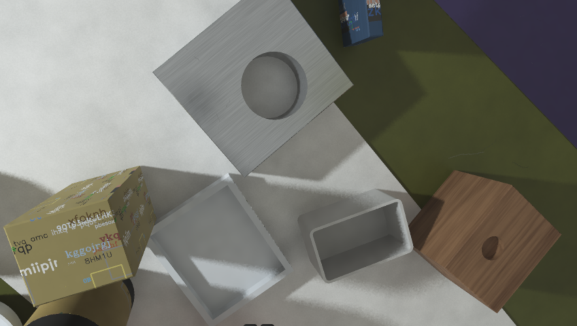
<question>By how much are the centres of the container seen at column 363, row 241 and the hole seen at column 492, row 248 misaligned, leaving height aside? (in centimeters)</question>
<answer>8.0</answer>
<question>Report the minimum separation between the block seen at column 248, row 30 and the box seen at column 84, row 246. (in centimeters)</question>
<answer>5.0</answer>
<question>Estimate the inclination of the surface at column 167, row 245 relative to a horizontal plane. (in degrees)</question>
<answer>1</answer>
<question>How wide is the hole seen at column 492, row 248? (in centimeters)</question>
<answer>1.7</answer>
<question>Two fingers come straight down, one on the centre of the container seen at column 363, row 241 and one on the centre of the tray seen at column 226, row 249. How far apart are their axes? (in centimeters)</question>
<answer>9.8</answer>
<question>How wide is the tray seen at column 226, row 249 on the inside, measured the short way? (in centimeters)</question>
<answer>6.4</answer>
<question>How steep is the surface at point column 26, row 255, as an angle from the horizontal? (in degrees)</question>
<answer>0</answer>
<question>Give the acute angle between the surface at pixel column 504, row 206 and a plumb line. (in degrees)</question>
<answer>90</answer>
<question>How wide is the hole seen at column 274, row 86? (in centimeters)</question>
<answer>4.4</answer>
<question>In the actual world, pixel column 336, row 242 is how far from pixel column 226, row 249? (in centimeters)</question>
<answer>8.5</answer>
